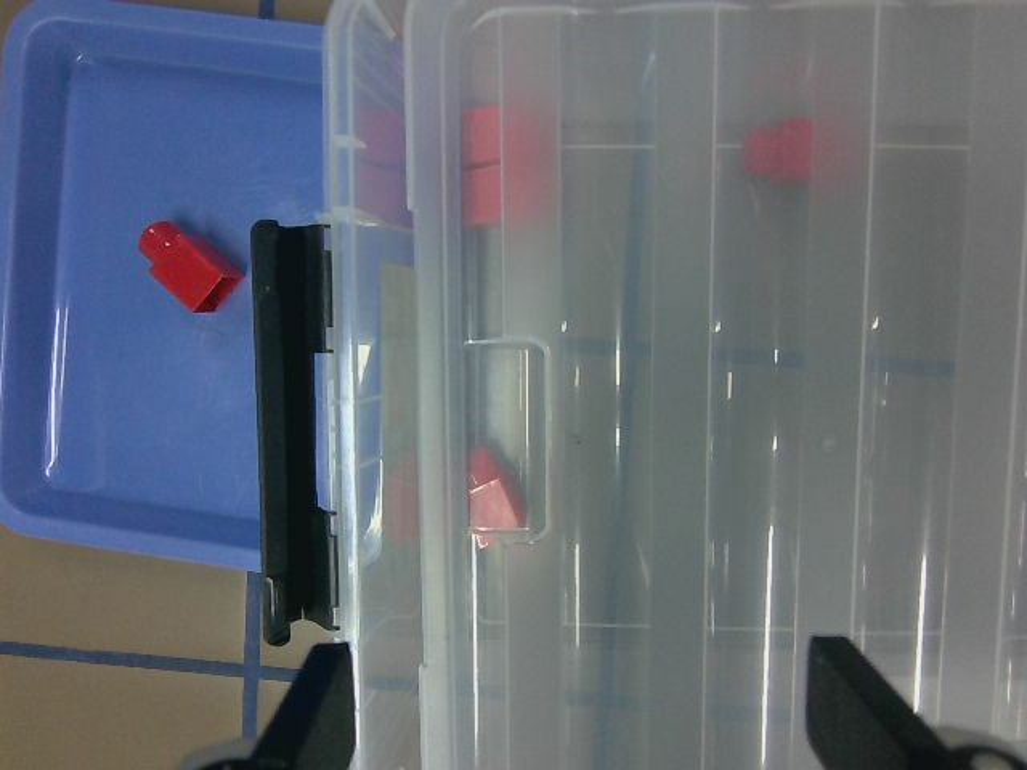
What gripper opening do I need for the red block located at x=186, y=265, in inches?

About 1.4 in, judging by the image.

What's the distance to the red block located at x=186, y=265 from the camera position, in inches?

Roughly 17.6 in from the viewpoint.

